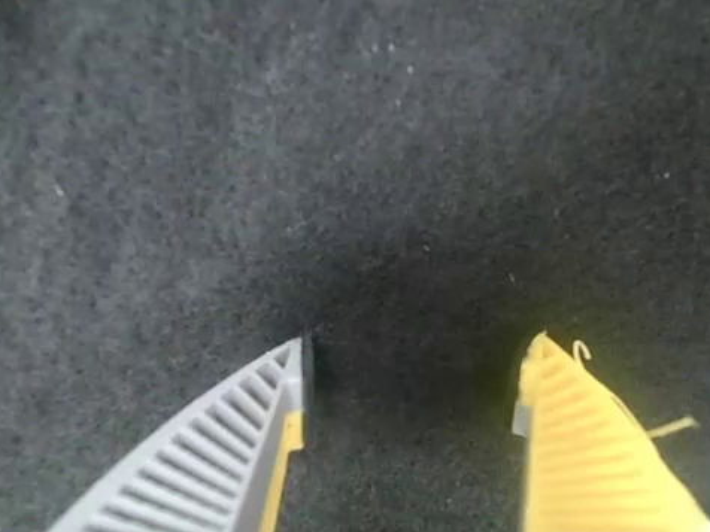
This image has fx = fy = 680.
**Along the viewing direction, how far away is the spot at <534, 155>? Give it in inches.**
By my estimate, the spot at <534, 155> is 4.1 inches from the camera.

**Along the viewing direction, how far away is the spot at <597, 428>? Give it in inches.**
By my estimate, the spot at <597, 428> is 3.7 inches from the camera.

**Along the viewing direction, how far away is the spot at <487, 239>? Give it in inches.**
By my estimate, the spot at <487, 239> is 4.3 inches from the camera.

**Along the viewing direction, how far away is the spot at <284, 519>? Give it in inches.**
By my estimate, the spot at <284, 519> is 5.1 inches from the camera.

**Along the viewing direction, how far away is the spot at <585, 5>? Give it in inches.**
By my estimate, the spot at <585, 5> is 3.8 inches from the camera.

